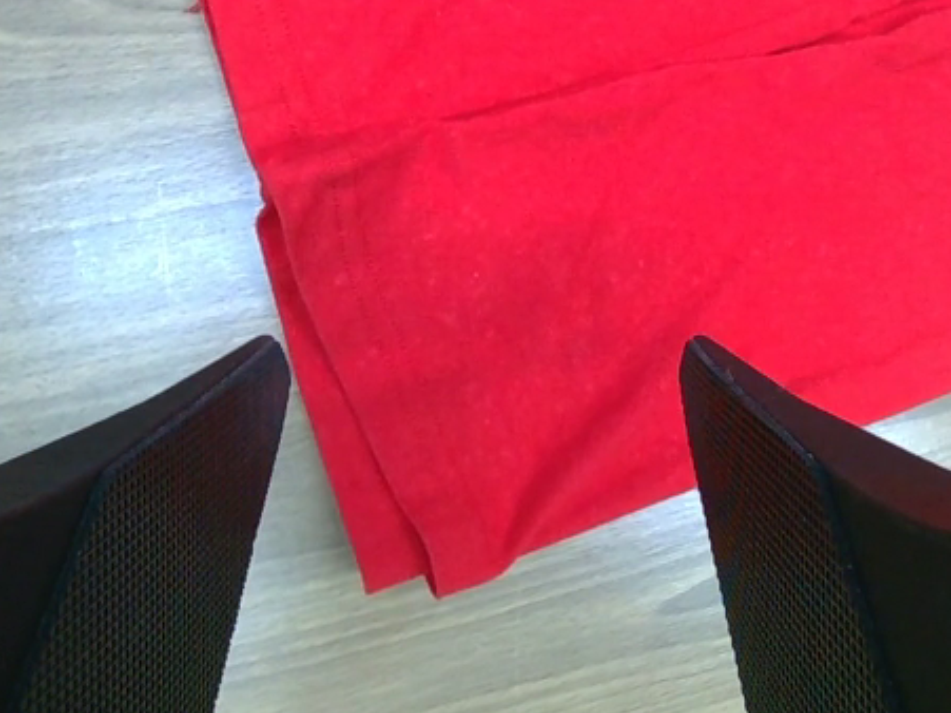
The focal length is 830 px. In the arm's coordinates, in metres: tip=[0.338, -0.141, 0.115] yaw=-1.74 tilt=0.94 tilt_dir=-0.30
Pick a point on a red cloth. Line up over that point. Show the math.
Red cloth: at (764, 43)
Going straight down, the gripper lands at: (436, 334)
Gap right in the picture ≈ 0.103 m
Gap up in the picture ≈ 0.092 m
Picture right, in the arm's axes = (cos(yaw), sin(yaw)) = (cos(-1.74), sin(-1.74)) = (-0.168, -0.986)
Picture up, in the arm's axes = (-sin(yaw), cos(yaw)) = (0.986, -0.168)
Move = gap right * picture right + gap up * picture up = 0.103 * (-0.168, -0.986) + 0.092 * (0.986, -0.168) = (0.073, -0.117) m
New position = tip + move = (0.338, -0.141) + (0.073, -0.117) = (0.411, -0.258) m
Length of the move = sqrt(0.073^2 + (-0.117)^2) = 0.138 m
Lined up already (within 0.02 m)? 0.138 >= 0.02, so no
